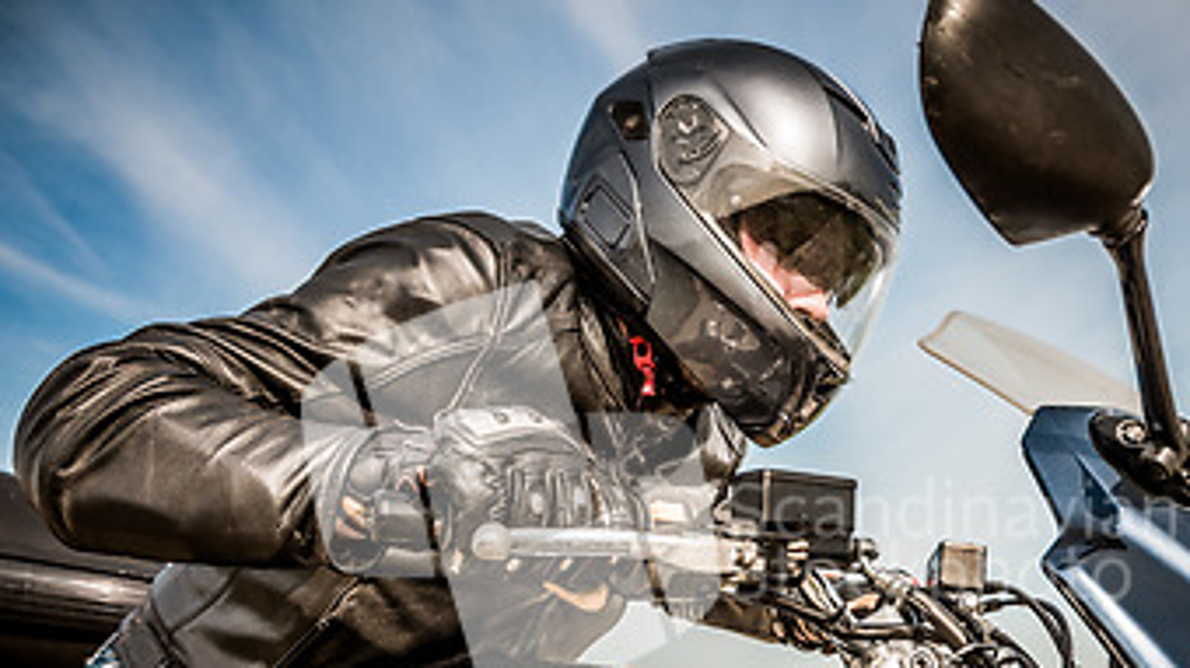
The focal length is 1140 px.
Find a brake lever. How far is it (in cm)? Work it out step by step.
Position in the image: (621, 547)
Endpoints: (474, 540), (757, 557)
Apparent size = √((757 − 474)² + (557 − 540)²) = 284 px
Actual size ≈ 17.0 cm
Distance from the camera = focal length × actual size / apparent size = 1140 × 17.0 / 284 = 68.2 cm
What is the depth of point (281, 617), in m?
0.886
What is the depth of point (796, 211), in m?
1.105
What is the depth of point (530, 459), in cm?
69.8
